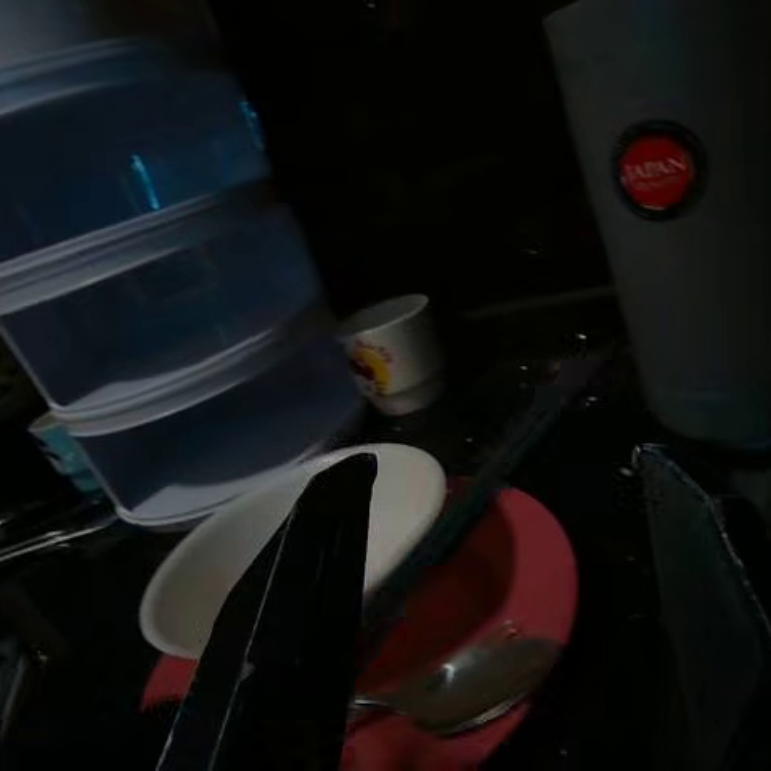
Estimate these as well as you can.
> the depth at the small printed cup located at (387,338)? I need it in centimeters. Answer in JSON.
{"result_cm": 51}
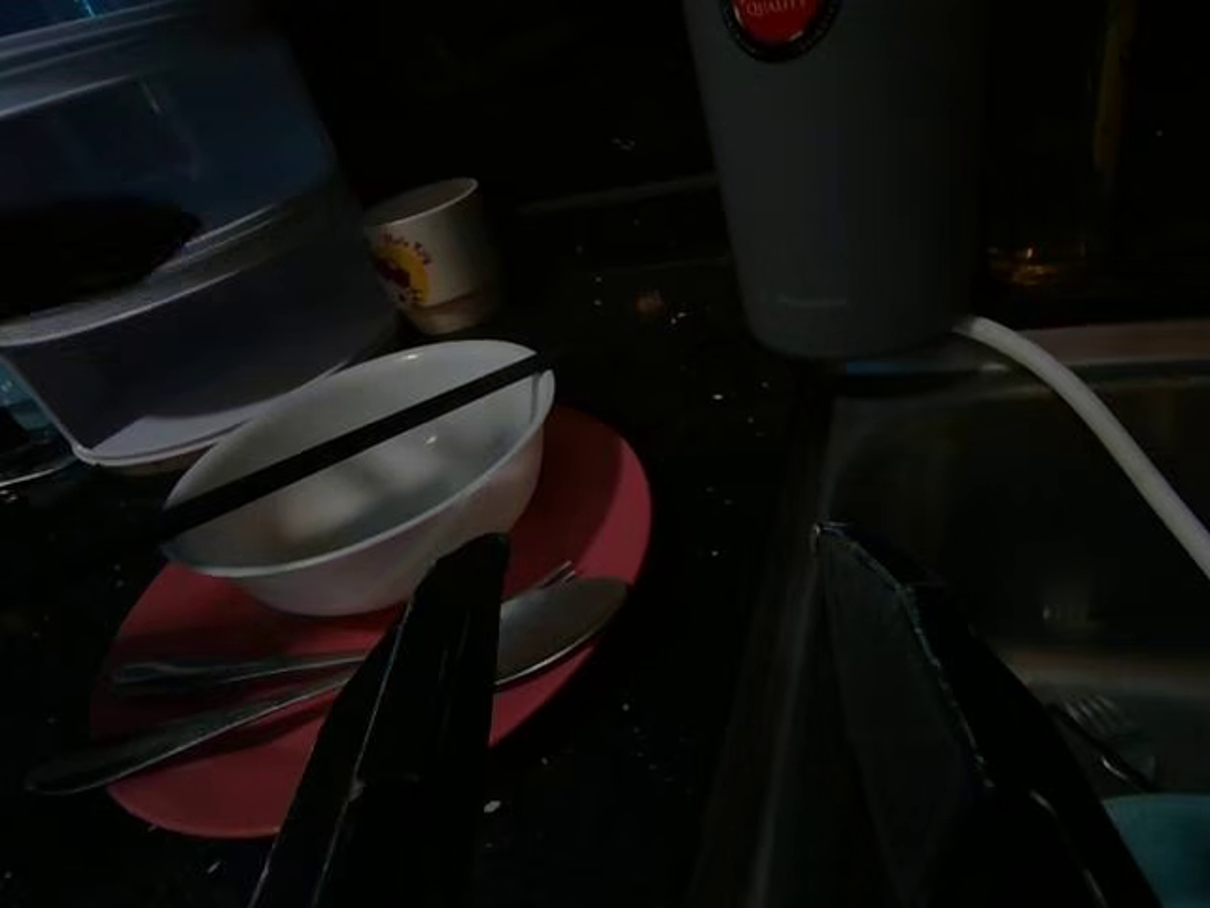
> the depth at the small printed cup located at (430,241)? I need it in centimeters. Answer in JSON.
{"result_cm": 46}
